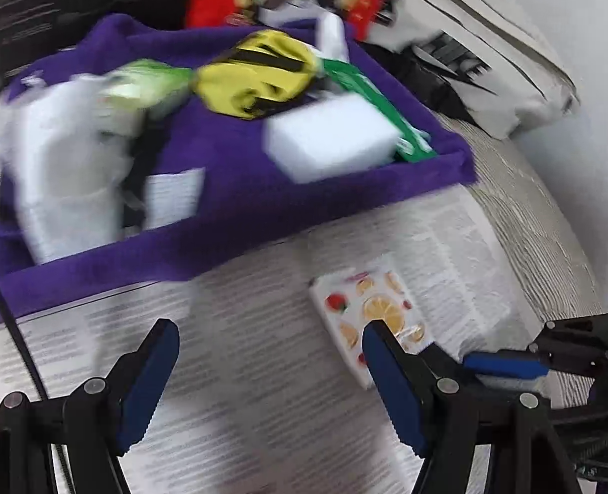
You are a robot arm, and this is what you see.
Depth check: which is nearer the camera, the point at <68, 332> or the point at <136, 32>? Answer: The point at <68, 332>.
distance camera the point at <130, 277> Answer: Approx. 124 millimetres.
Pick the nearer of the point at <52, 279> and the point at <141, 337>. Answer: The point at <52, 279>.
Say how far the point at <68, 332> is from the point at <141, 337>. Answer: Approx. 39 millimetres.
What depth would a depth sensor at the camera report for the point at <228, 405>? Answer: Approx. 125 millimetres.
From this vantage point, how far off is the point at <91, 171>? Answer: Approx. 114 millimetres.
